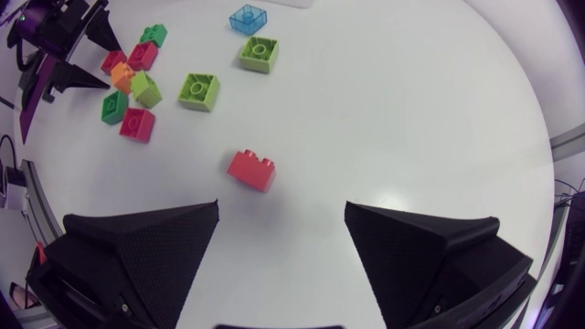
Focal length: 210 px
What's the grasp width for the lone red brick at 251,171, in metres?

Close to 0.022 metres.

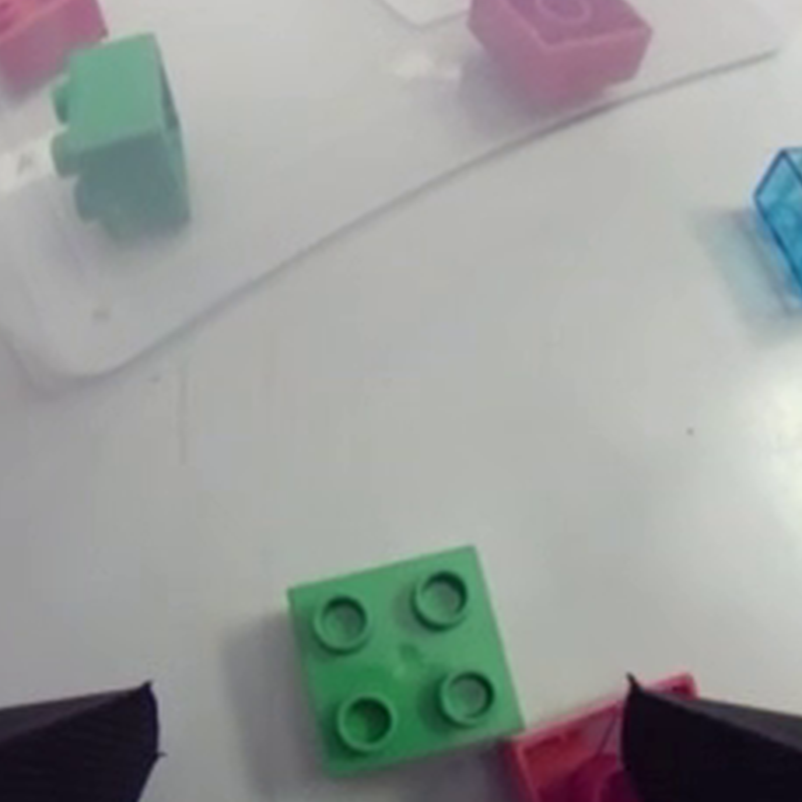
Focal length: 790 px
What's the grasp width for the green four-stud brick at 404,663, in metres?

Close to 0.031 metres.

